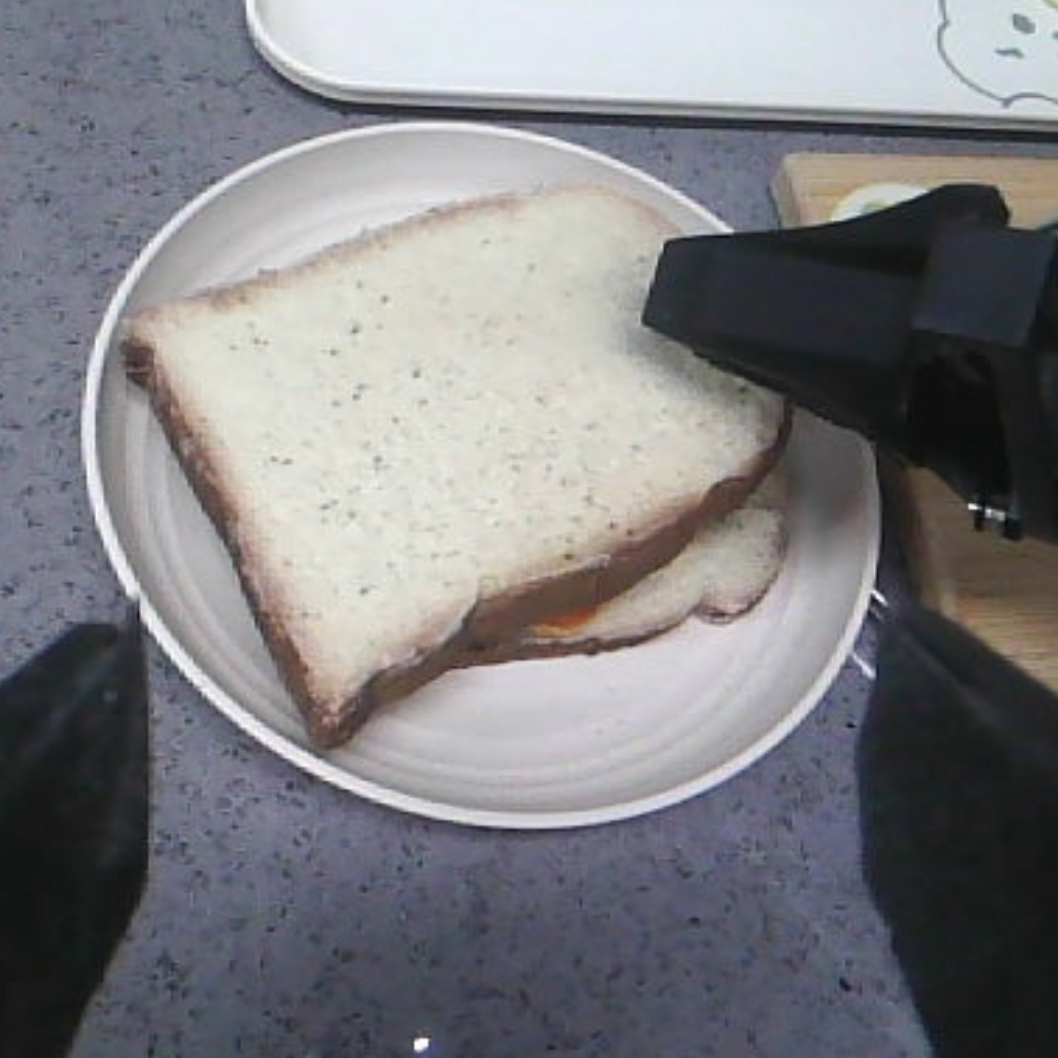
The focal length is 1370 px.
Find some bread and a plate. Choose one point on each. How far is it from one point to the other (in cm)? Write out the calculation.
Bread: pixel (432, 429), depth ≈ 30.5 cm
Plate: pixel (575, 740), depth ≈ 31.8 cm
Difference across the image ≈ 7.9 cm
Depth difference = 31.8 - 30.5 = 1.3 cm
Straight-line distance = √(difference across the image² + depth difference²) = √(7.9² + 1.3²) = 8.0 cm
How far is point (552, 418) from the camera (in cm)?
31.0
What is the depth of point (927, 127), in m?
0.468
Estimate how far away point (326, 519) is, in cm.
29.1
